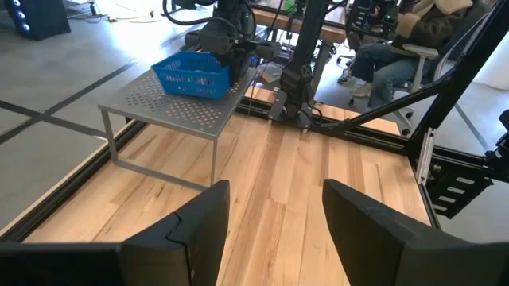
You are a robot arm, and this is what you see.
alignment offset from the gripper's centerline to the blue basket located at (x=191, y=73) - 13.4 cm to the left and 1.7 cm up
